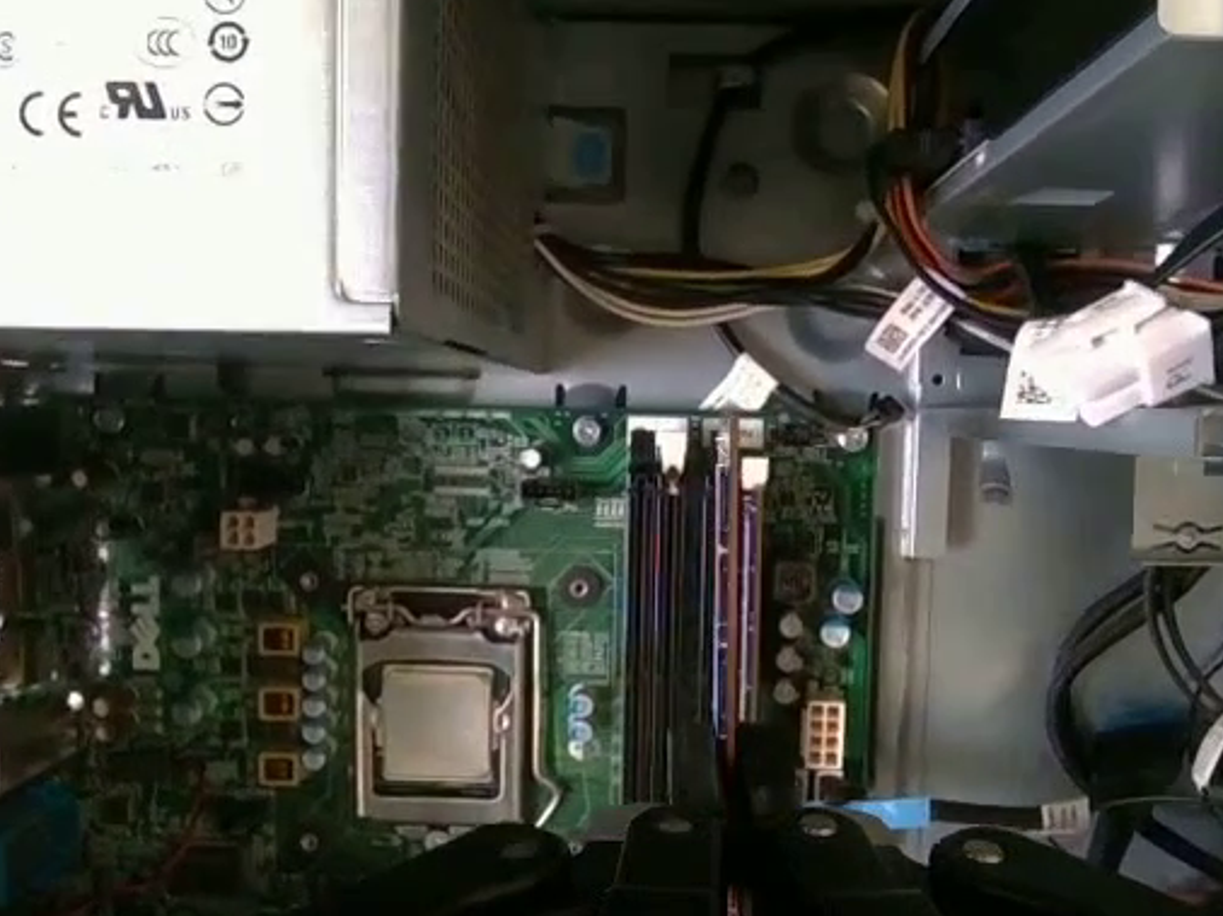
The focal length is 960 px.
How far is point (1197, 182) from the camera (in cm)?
18.1
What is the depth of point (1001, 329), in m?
0.24
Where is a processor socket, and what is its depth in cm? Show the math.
Position in the image: (448, 735)
Edges: (357, 708), (536, 701)
Size in the image = sqrt((536 - 357)^2 + (708 - 701)^2) = 179 px
Physical size: about 4.9 cm
Depth = focal length * physical size / size in the image = 960 * 4.9 / 179 = 26.3 cm
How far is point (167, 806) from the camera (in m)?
0.27
